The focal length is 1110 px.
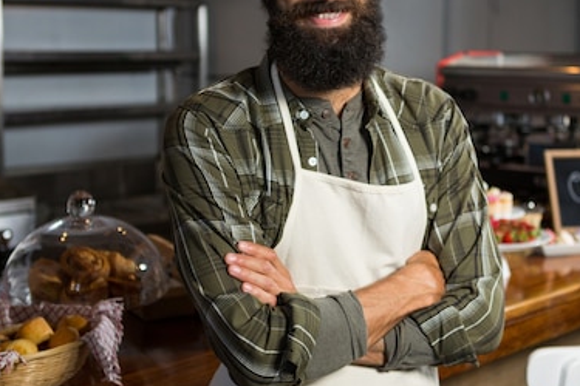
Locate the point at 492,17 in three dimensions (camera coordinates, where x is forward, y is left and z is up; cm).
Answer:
(659, -121, 105)

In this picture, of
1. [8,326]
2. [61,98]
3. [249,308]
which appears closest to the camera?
[249,308]

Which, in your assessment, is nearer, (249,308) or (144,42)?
(249,308)

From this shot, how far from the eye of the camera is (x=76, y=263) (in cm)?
229

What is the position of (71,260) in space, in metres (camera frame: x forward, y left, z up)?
(2.30, 0.45, -0.14)

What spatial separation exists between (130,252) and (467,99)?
96.8 inches

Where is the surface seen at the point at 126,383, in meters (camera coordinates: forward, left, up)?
(2.07, 0.30, -0.35)

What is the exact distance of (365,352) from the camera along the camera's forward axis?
5.92 ft

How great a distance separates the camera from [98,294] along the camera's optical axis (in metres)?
2.30

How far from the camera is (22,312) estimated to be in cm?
222

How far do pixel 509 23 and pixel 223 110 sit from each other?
5.14 metres

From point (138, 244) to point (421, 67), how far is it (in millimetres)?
3940

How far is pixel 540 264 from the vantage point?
122 inches

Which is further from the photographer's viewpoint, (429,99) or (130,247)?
(130,247)

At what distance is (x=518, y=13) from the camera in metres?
6.79

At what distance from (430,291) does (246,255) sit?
0.34m

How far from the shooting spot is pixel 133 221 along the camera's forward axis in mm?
5280

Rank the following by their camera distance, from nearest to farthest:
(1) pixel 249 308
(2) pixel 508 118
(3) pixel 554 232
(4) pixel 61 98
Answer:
1. (1) pixel 249 308
2. (3) pixel 554 232
3. (2) pixel 508 118
4. (4) pixel 61 98

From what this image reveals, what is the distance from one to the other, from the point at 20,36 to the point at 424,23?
7.08 feet

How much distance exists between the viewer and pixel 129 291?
237 centimetres

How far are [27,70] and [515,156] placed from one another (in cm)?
260

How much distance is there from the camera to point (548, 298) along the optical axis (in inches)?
107

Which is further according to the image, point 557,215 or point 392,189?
point 557,215
